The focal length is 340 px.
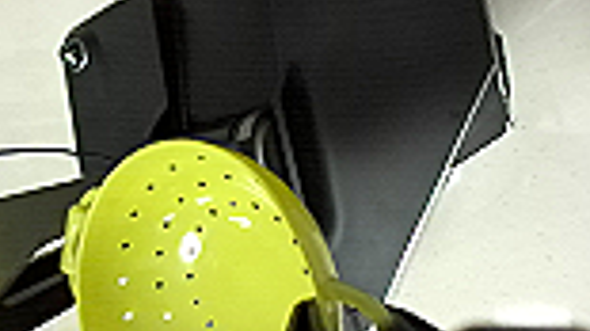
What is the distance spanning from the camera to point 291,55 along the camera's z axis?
0.42 m

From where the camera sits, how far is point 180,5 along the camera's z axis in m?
0.55

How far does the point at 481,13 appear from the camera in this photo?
347 millimetres

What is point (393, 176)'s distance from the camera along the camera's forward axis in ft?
1.28

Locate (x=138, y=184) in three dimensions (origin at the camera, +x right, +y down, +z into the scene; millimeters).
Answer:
(-75, 9, 166)

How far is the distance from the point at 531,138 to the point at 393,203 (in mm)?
379

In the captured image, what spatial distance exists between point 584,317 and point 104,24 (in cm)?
99.3

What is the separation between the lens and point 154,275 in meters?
0.18

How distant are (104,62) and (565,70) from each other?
2.497 ft

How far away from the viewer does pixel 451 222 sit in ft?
2.24

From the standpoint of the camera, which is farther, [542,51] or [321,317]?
[542,51]

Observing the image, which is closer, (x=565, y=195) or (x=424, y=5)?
(x=424, y=5)

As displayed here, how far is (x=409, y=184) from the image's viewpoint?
38.4cm

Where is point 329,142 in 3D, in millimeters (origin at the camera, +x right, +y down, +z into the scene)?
(41, -27, 408)

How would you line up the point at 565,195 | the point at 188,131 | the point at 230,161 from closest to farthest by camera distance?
the point at 230,161 → the point at 188,131 → the point at 565,195

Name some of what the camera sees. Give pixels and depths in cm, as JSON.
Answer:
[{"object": "lime-yellow perforated bowl", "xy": [188, 253], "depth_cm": 18.0}]

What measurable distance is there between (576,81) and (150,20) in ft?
2.27

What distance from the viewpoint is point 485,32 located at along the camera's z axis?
0.35 meters
